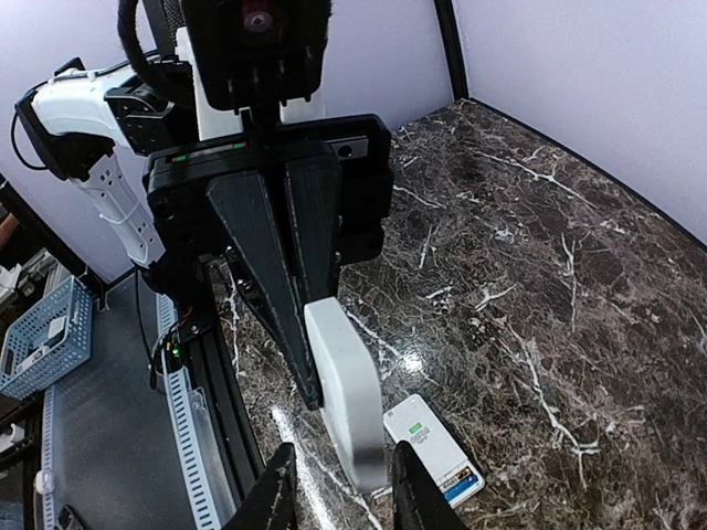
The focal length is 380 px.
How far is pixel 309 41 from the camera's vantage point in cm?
8.8

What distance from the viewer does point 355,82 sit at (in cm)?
75.8

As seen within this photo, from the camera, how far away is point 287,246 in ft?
0.401

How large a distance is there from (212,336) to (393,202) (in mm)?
389

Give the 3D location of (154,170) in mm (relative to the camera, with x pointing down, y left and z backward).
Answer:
(-37, 72, -130)

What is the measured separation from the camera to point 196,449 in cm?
46.8

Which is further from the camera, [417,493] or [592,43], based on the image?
[592,43]

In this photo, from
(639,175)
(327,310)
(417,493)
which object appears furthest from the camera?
(639,175)

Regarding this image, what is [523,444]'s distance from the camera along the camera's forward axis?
357mm

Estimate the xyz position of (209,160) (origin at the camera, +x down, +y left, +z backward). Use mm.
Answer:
(-39, 50, -132)

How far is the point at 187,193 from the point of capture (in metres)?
0.129

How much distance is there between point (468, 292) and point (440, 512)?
0.471 metres

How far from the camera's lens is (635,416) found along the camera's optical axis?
1.054 feet

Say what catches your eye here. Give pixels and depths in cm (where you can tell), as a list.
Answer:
- blue basket [44, 338]
- remote control [433, 451]: 37.2 cm

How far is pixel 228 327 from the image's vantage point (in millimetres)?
601

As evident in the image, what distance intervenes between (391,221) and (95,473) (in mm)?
677

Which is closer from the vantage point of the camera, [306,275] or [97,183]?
[306,275]

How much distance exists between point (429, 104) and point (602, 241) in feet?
1.856
